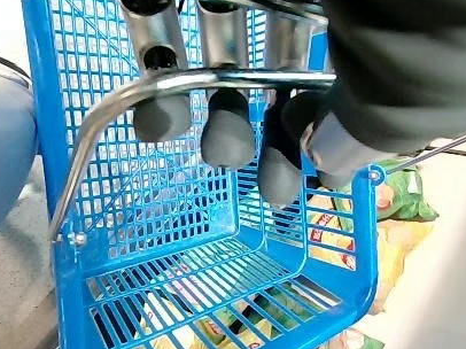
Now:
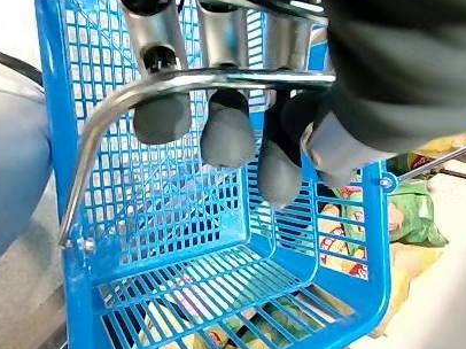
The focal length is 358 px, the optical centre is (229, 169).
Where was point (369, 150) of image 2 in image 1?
on the gripper
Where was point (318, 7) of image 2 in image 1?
on the gripper
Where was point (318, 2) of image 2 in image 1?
on the gripper
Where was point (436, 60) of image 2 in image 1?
on the gripper
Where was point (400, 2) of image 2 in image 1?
on the gripper
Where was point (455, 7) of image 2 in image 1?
on the gripper
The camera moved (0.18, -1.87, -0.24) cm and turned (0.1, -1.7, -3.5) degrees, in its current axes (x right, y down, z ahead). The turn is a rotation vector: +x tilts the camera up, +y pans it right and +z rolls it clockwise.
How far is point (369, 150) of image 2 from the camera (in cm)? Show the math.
Same point in image 1: it moves with the camera, so can't triangulate
Depth by eye ≈ 9.1 cm
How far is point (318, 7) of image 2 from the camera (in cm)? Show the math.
Same point in image 1: it moves with the camera, so can't triangulate
Depth by eye ≈ 10.6 cm
